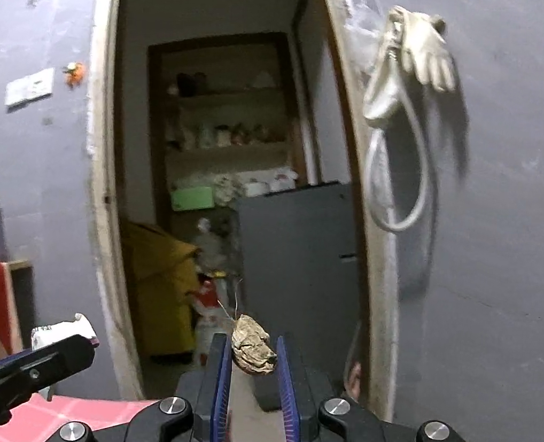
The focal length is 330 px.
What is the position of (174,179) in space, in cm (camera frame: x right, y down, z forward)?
(-61.1, -27.2, 200.6)

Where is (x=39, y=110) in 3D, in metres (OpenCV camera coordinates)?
(-0.640, -0.333, 0.719)

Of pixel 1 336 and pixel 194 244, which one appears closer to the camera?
pixel 1 336

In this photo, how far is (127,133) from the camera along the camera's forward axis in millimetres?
1930

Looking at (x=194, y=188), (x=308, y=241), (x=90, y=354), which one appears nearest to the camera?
(x=90, y=354)

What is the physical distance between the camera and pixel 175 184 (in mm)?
2013

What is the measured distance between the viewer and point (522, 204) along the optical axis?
45.9 centimetres

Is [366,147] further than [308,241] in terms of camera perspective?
No

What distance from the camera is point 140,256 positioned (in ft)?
5.36

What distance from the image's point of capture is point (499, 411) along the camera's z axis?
0.47 m

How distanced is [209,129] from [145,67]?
65.0 centimetres

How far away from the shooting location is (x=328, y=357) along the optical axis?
46.47 inches

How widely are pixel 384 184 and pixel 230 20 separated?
178.5 centimetres

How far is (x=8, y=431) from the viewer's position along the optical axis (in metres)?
0.29

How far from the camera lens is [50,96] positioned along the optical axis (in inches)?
28.49

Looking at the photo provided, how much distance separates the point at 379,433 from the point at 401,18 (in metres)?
0.84

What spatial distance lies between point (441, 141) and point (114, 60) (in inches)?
36.10

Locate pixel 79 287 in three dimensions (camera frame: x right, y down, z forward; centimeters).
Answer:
(-49.6, 16.1, 73.0)

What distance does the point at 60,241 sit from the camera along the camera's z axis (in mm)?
724

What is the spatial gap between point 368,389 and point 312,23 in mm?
1765

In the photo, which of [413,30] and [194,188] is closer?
[413,30]

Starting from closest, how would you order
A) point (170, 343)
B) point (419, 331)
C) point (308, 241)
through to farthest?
point (419, 331) → point (308, 241) → point (170, 343)

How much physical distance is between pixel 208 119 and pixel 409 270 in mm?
1673
